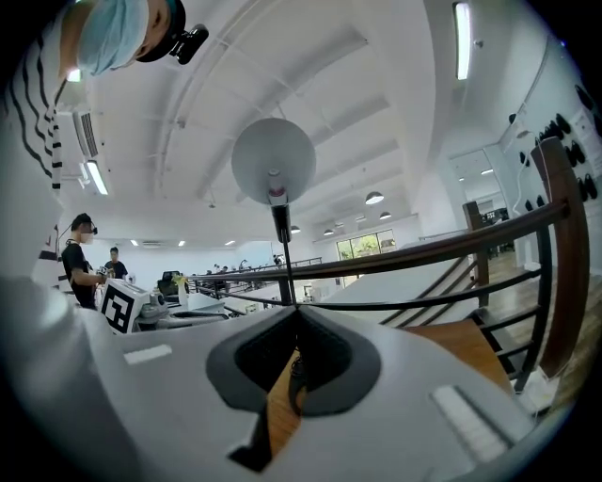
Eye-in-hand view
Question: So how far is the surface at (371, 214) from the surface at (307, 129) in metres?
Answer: around 5.28 metres

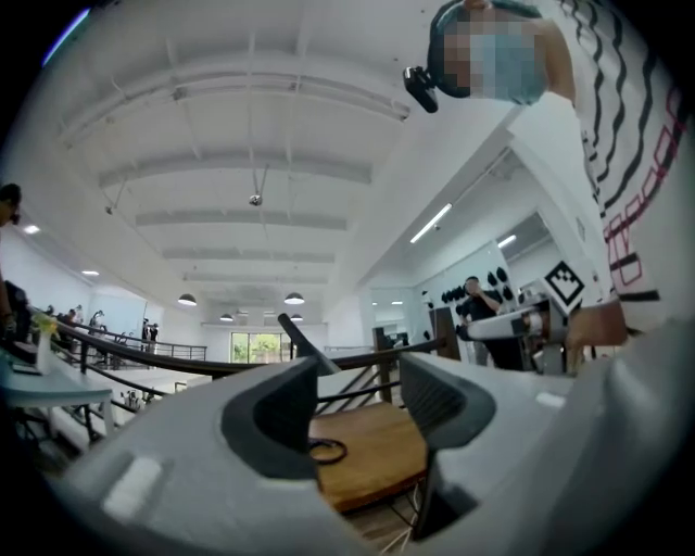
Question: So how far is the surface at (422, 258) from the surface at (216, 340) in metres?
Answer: around 8.41 metres

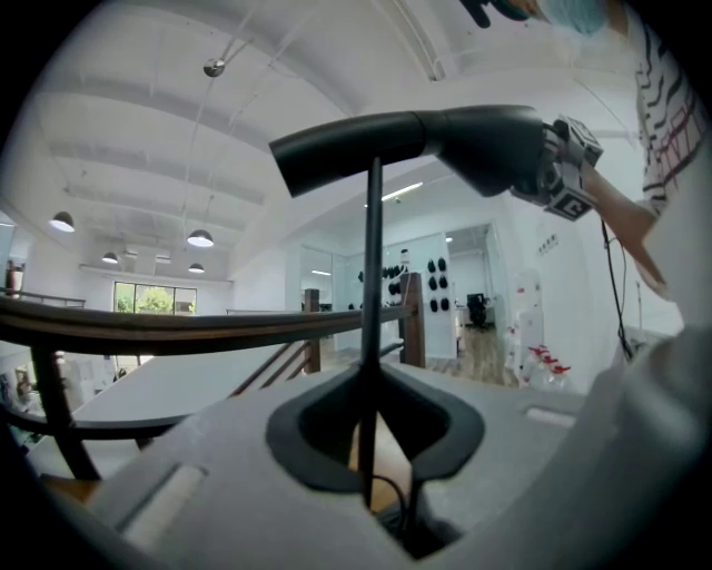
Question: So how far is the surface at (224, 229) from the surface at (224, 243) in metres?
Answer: around 1.14 metres

